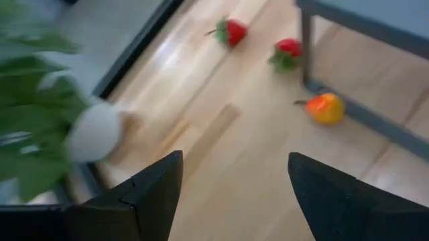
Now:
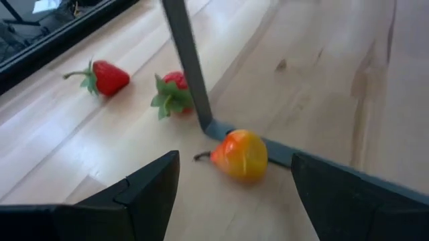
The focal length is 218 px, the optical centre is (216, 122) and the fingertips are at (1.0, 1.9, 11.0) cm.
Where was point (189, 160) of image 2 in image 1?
[289, 103]
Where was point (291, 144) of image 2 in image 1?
[365, 101]
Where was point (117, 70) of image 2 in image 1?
[241, 26]
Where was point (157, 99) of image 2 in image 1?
[272, 58]
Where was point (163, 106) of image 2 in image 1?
[277, 65]
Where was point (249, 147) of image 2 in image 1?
[331, 106]
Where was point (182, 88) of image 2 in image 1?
[294, 55]
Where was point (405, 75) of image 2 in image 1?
out of view
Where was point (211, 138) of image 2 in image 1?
[307, 90]
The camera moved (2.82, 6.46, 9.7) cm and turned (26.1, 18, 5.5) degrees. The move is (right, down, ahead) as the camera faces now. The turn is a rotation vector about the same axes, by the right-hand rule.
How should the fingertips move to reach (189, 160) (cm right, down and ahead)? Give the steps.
In image 1: (289, 103)
Lens distortion: small
Without the rotation = (289, 103) rotated by (-26.1, -18, -5.5) degrees = (222, 201)
Disparity in y = 201 − 160 = 41 px
Pixels from centre = 201 − 122 = 79 px
Depth = (focal length × move down − pixels from centre × move ahead) ÷ disparity = (218 × 6.46 − 79 × 9.7) ÷ 41 = (1408.28 − 766.3) ÷ 41 = 641.98 ÷ 41 = 15.7 cm
Right of the camera = (x − centre x) × depth ÷ focal length = (189 − 216) × 15.7 ÷ 218 = -1.9 cm
Down from the camera = (y − centre y) × depth ÷ focal length = (160 − 122) × 15.7 ÷ 218 = 2.7 cm
Offset = (right, down, depth) − fingertips = (-1.9, 2.7, 15.7) − (1.0, 1.9, 11.0) = (-2.9, 0.8, 4.7) cm
Is that point where the fingertips would close? no
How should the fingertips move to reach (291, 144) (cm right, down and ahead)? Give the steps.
In image 1: (365, 101)
Lens distortion: small
Without the rotation = (365, 101) rotated by (-26.1, -18, -5.5) degrees = (286, 190)
Disparity in y = 190 − 144 = 46 px
Pixels from centre = 190 − 122 = 68 px
Depth = (focal length × move down − pixels from centre × move ahead) ÷ disparity = (218 × 6.46 − 68 × 9.7) ÷ 46 = (1408.28 − 659.6) ÷ 46 = 748.68 ÷ 46 = 16.3 cm
Right of the camera = (x − centre x) × depth ÷ focal length = (291 − 216) × 16.3 ÷ 218 = 5.6 cm
Down from the camera = (y − centre y) × depth ÷ focal length = (144 − 122) × 16.3 ÷ 218 = 1.6 cm
Offset = (right, down, depth) − fingertips = (5.6, 1.6, 16.3) − (1.0, 1.9, 11.0) = (4.6, -0.3, 5.3) cm
Is that point where the fingertips would close? no
